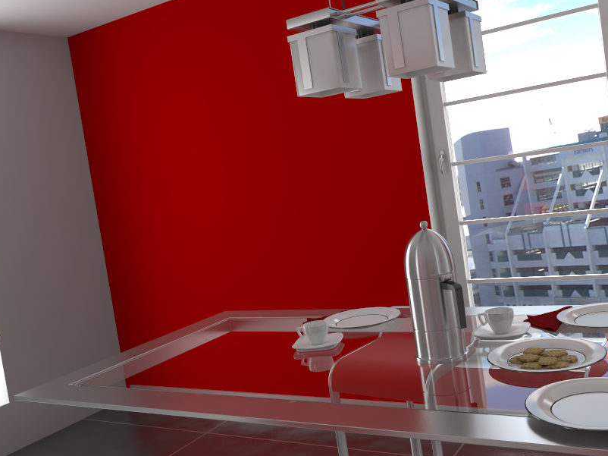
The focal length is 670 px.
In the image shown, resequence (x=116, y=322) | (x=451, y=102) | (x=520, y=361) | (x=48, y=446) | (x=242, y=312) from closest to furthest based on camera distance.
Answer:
1. (x=520, y=361)
2. (x=242, y=312)
3. (x=451, y=102)
4. (x=48, y=446)
5. (x=116, y=322)

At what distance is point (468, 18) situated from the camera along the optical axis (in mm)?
1369

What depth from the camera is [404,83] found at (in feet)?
11.2

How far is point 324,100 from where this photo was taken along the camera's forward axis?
12.1 ft

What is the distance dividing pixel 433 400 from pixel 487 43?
8.32ft

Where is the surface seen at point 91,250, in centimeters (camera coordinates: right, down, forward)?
(-149, 16, 473)

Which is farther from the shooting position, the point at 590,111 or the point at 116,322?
the point at 116,322

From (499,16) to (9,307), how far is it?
3.30 meters

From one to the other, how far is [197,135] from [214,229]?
1.96 ft

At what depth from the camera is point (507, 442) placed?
967 mm

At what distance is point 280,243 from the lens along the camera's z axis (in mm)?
3983

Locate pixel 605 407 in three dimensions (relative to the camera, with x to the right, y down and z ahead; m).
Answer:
(0.46, 0.27, 1.03)

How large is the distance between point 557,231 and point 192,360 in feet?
7.19

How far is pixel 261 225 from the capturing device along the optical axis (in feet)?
13.3

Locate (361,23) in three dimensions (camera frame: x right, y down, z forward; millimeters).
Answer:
(121, -432, 1409)

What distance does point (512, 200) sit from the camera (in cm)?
334

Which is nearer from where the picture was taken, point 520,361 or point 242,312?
point 520,361

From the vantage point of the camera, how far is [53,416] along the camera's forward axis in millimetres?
4381

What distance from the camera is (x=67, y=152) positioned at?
15.2 feet

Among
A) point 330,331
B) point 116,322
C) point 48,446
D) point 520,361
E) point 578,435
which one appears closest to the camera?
point 578,435

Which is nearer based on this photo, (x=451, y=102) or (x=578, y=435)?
(x=578, y=435)

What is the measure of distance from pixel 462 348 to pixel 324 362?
1.01 ft

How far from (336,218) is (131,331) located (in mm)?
1916
